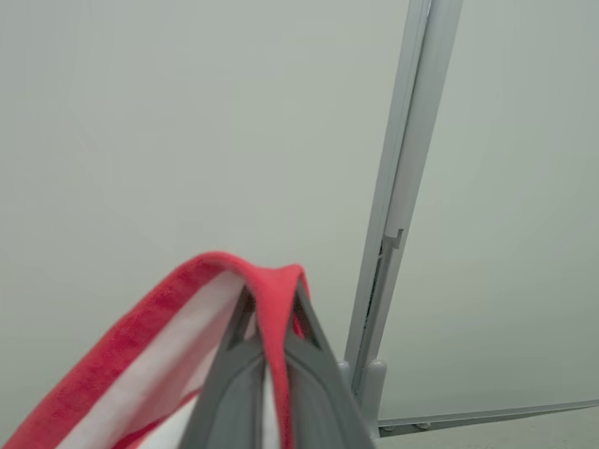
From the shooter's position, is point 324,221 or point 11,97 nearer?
point 11,97

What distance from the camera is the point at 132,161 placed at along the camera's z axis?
1.668ft

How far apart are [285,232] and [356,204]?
0.382 feet

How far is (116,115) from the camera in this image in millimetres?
485

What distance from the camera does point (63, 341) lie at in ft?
1.843

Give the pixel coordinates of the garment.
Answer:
[126, 403]

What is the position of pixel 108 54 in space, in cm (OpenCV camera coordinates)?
(-21.5, -19.2, 46.1)

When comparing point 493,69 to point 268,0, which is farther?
point 493,69

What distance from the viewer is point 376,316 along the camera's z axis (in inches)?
27.67

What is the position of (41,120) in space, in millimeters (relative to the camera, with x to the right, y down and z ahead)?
(-299, -121, 462)

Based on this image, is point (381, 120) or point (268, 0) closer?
point (268, 0)

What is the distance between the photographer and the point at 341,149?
58.6 cm

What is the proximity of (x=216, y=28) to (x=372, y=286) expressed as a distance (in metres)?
0.445

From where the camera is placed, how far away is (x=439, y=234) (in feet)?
2.217

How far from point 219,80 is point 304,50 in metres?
0.113

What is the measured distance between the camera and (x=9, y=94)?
0.443 meters

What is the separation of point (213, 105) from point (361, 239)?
298 mm

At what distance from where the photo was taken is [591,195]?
0.714 meters
